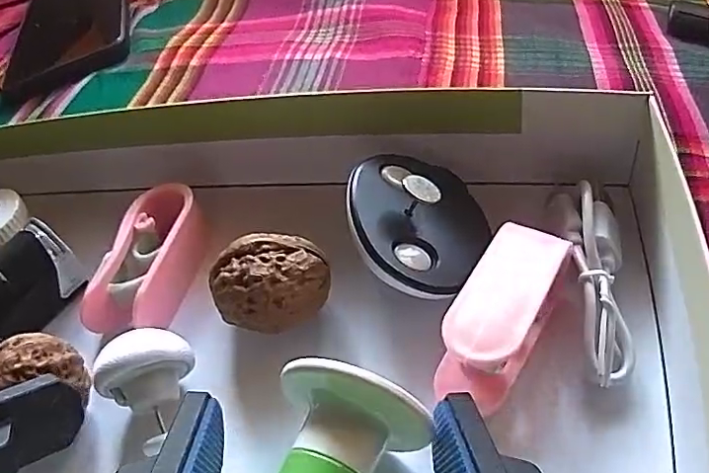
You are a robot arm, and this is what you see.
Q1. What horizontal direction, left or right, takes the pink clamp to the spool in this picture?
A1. left

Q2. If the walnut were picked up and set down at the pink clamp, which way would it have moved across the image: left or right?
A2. right

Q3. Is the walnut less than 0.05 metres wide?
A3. yes

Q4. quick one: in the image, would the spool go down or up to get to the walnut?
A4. up

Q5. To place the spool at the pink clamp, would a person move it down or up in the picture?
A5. up

